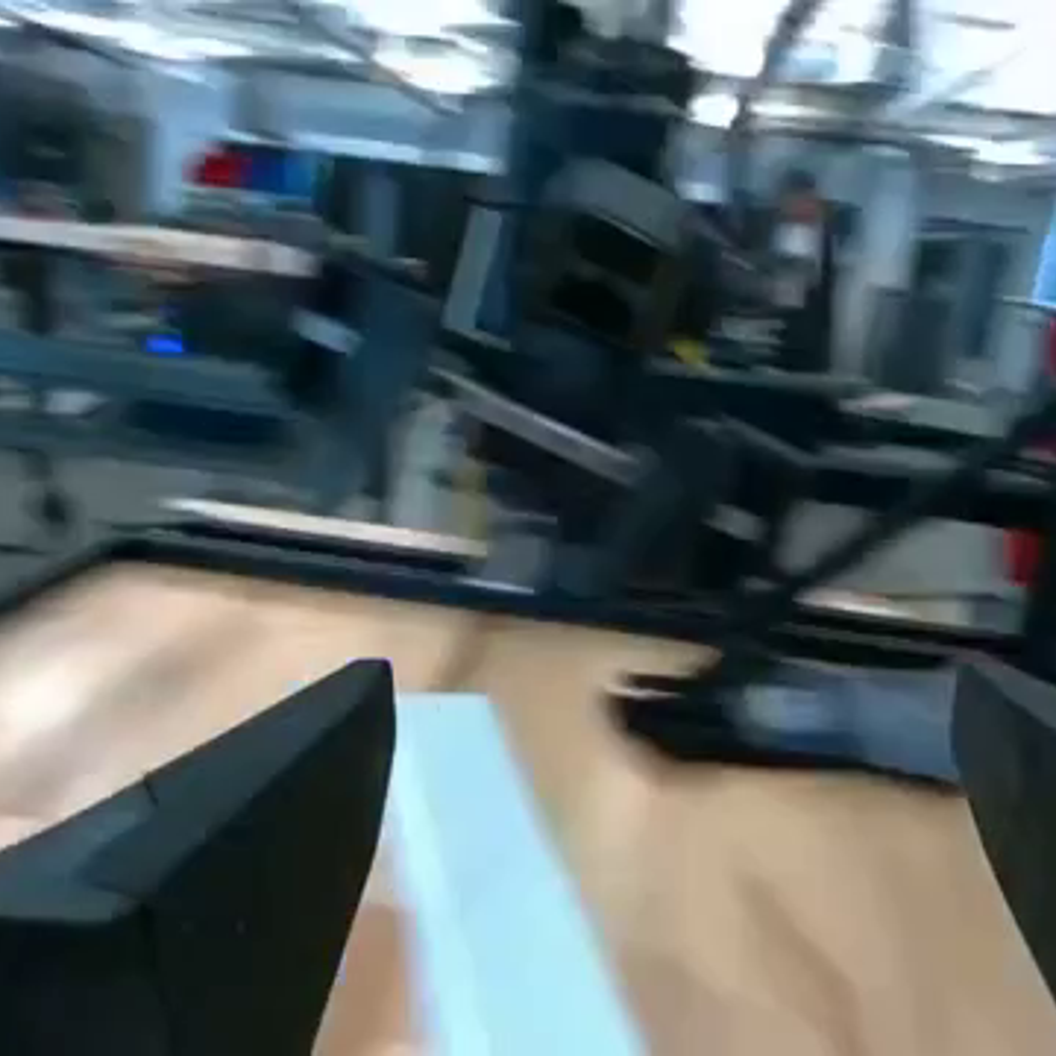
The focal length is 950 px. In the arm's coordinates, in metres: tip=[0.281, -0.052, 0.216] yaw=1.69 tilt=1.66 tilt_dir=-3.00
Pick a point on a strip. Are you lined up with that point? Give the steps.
Strip: at (479, 878)
Spot straight below the gripper: below the image
Error right in the image: about -0.025 m
Error up in the image: about 0.297 m
Image right, in the arm's axes = (cos(yaw), sin(yaw)) = (cos(1.69), sin(1.69)) = (-0.119, 0.993)
Image up, in the arm's axes = (-sin(yaw), cos(yaw)) = (-0.993, -0.119)
Move = error right * image right + error up * image up = -0.025 * (-0.119, 0.993) + 0.297 * (-0.993, -0.119) = (-0.292, -0.060) m
Goal = tip + move = (0.281, -0.052) + (-0.292, -0.060) = (-0.011, -0.112) m
Distance to move = sqrt((-0.292)^2 + (-0.060)^2) = 0.298 m
Lined up (within 0.02 m)? 0.298 >= 0.02, so no
